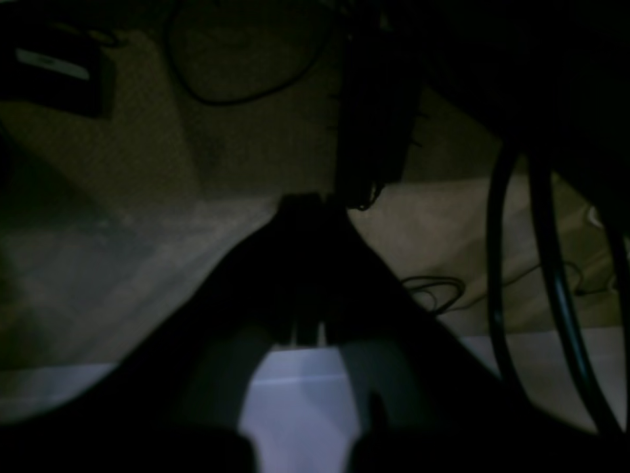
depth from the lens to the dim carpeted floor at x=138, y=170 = 66.6 cm.
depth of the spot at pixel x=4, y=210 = 70.4 cm.
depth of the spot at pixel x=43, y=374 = 106.8 cm.
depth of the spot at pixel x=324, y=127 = 64.2 cm.
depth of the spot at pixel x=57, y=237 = 76.0 cm.
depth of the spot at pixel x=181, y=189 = 70.3 cm.
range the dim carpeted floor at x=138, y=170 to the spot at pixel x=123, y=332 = 57.2 cm.
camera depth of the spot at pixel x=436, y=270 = 96.5 cm.
